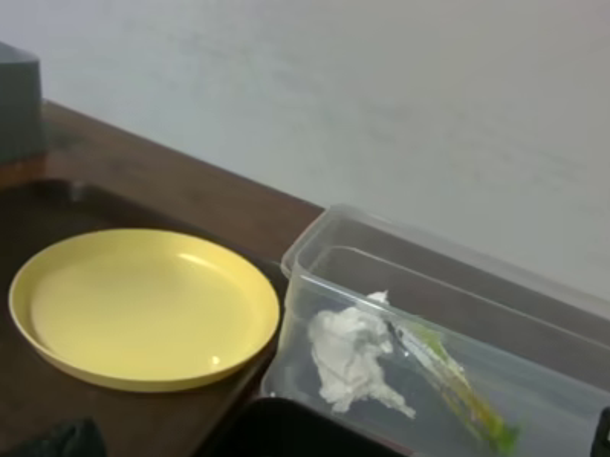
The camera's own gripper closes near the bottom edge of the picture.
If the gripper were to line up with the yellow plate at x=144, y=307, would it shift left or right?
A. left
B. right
A. left
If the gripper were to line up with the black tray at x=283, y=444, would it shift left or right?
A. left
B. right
A. left
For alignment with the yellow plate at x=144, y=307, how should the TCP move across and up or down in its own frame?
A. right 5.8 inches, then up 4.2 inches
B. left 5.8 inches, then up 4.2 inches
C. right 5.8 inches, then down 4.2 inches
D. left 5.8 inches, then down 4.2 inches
D. left 5.8 inches, then down 4.2 inches
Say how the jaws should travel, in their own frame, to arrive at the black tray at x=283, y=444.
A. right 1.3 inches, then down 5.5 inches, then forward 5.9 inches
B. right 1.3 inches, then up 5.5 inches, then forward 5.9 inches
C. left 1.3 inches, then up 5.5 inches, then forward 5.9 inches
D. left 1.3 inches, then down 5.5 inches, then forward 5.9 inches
D. left 1.3 inches, then down 5.5 inches, then forward 5.9 inches
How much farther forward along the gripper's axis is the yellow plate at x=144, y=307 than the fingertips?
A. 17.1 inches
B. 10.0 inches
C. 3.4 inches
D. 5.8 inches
B. 10.0 inches
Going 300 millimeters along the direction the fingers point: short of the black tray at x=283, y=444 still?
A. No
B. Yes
A. No
